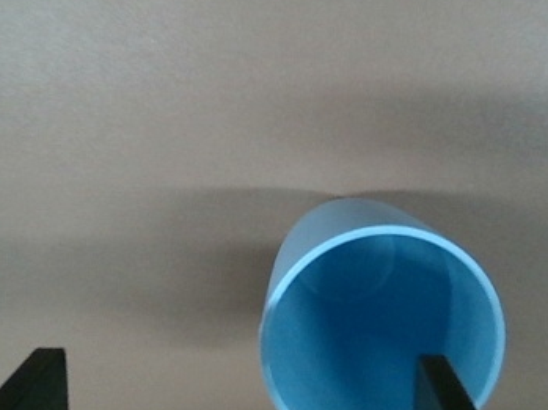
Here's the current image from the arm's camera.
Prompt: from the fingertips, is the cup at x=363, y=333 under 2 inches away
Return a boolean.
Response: False

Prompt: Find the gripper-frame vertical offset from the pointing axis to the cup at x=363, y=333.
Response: 0.9 inches down

